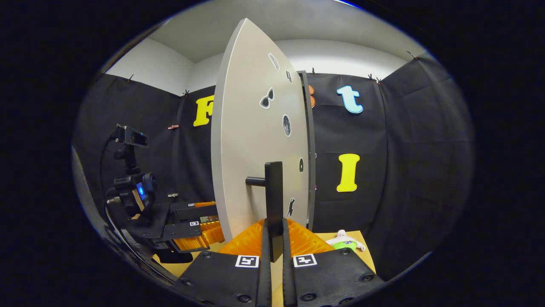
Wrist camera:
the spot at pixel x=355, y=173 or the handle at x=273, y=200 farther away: spot at pixel x=355, y=173
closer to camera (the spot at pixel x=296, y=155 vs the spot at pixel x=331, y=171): spot at pixel x=296, y=155
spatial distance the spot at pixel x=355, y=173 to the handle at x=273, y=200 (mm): 975
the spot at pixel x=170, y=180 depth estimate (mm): 1055
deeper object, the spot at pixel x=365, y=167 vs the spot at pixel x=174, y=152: spot at pixel x=174, y=152
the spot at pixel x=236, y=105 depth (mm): 136
